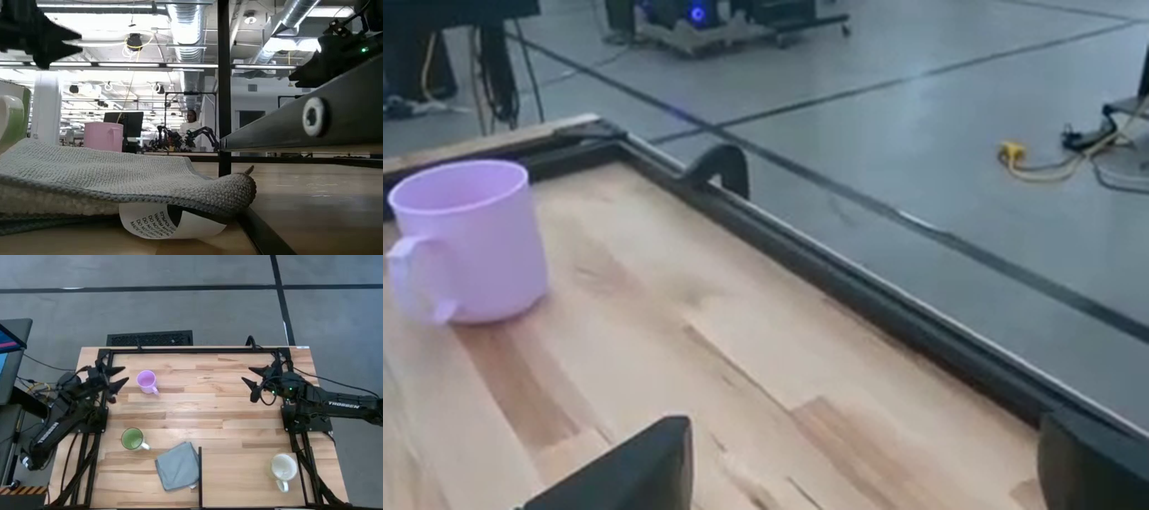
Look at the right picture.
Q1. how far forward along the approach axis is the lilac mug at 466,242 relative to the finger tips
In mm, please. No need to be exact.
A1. About 340 mm.

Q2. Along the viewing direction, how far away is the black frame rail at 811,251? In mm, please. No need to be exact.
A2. About 546 mm.

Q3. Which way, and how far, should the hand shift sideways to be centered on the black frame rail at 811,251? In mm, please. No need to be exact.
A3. Left by 1 mm.

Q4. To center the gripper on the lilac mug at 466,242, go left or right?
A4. Left.

